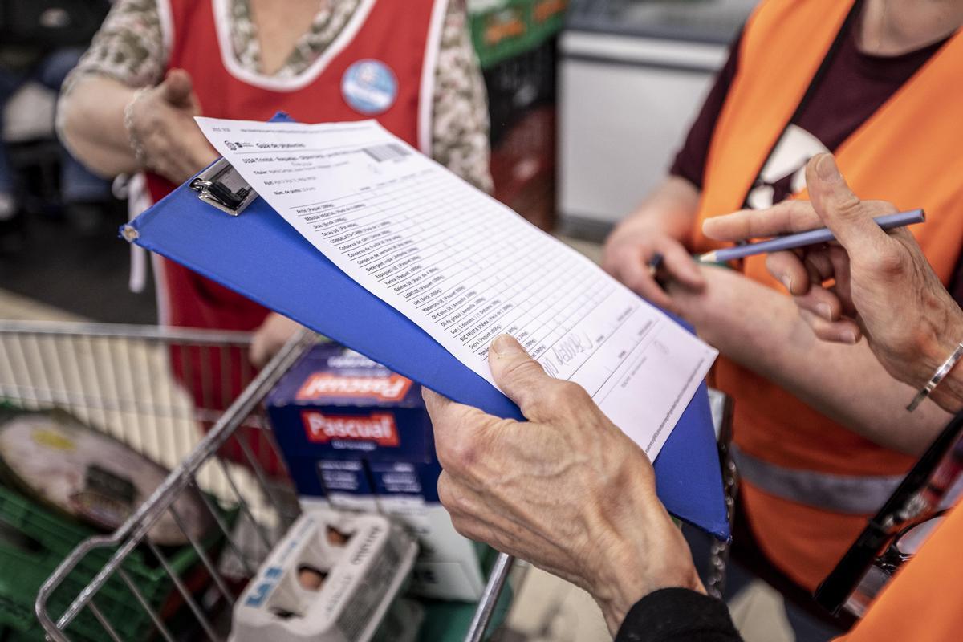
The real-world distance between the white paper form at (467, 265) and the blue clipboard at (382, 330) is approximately 0.075 metres.
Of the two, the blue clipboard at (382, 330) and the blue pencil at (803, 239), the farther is the blue pencil.
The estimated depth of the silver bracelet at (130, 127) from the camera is 0.696 metres.
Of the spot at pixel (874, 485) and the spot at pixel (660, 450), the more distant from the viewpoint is the spot at pixel (874, 485).
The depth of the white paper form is 0.527 metres.
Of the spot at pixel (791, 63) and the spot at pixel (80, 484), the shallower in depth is the spot at pixel (80, 484).
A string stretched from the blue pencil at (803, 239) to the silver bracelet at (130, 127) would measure 0.458 metres.
